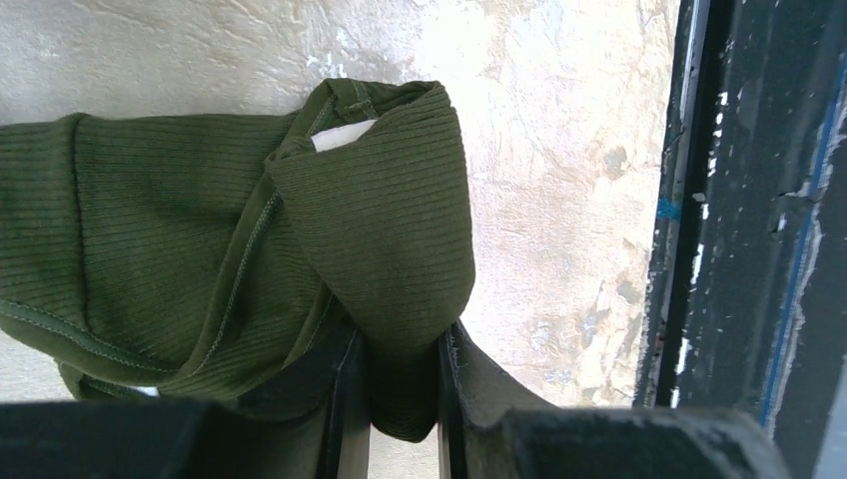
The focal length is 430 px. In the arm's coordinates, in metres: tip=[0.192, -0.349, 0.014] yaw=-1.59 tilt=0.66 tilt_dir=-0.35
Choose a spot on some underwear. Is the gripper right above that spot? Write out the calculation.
Underwear: pixel (200, 220)
Spot straight below the gripper: (402, 302)
Gap right in the image ≈ -0.063 m
Gap up in the image ≈ 0.034 m
Image right, in the arm's axes = (cos(yaw), sin(yaw)) = (cos(-1.59), sin(-1.59)) = (-0.019, -1.000)
Image up, in the arm's axes = (-sin(yaw), cos(yaw)) = (1.000, -0.019)
Move = gap right × image right + gap up × image up = -0.063 × (-0.019, -1.000) + 0.034 × (1.000, -0.019) = (0.035, 0.062) m
New position = tip + move = (0.192, -0.349) + (0.035, 0.062) = (0.227, -0.287) m
Distance to move = √(0.035² + 0.062²) = 0.071 m
Lined up (within 0.02 m)? 0.071 ≥ 0.02, so no
